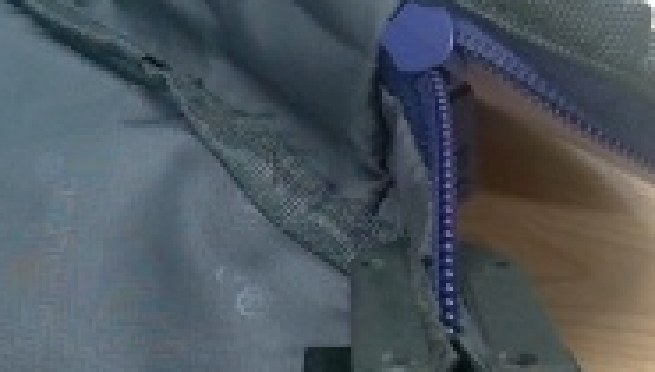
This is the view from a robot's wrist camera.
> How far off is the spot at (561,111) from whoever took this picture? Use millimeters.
About 147 millimeters
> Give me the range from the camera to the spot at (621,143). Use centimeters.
About 14.9 centimeters
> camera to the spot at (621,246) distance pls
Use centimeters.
About 18.3 centimeters
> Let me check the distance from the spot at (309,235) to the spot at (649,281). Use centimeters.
About 8.0 centimeters
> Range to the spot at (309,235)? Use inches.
About 7.2 inches
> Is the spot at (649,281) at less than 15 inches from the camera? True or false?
True
